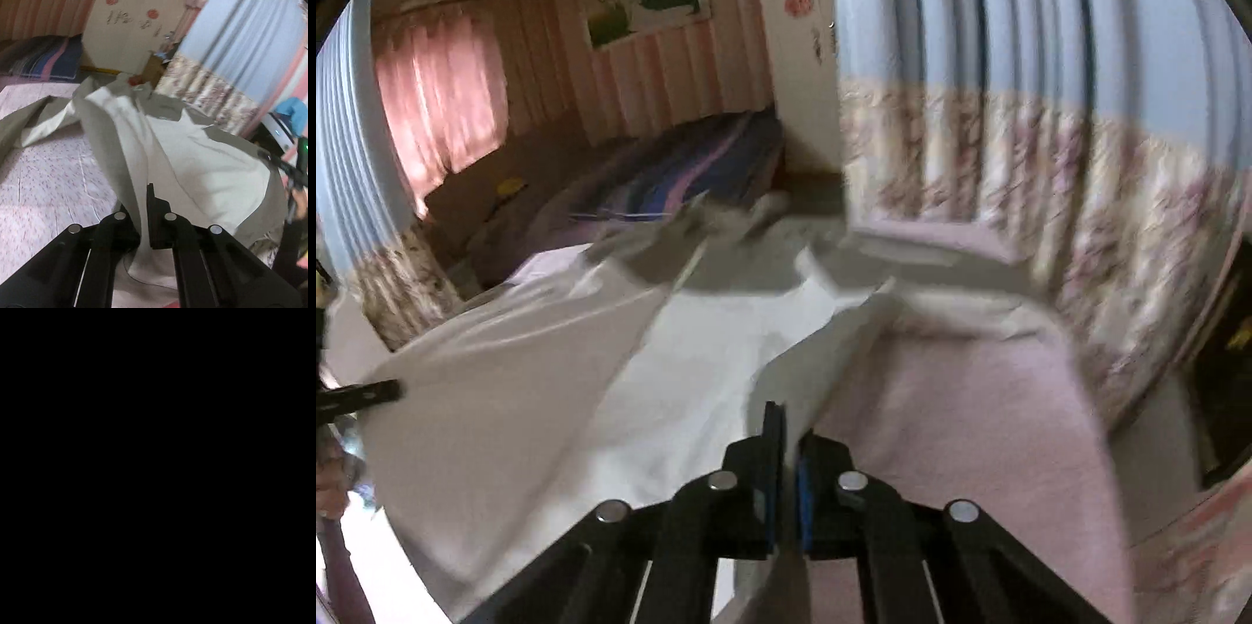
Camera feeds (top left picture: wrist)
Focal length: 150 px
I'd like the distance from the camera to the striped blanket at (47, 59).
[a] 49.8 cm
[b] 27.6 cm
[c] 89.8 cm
c

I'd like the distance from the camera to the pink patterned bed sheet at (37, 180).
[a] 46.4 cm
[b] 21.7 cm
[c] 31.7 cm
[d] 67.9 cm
b

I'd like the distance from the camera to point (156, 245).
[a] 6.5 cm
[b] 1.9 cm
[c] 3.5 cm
a

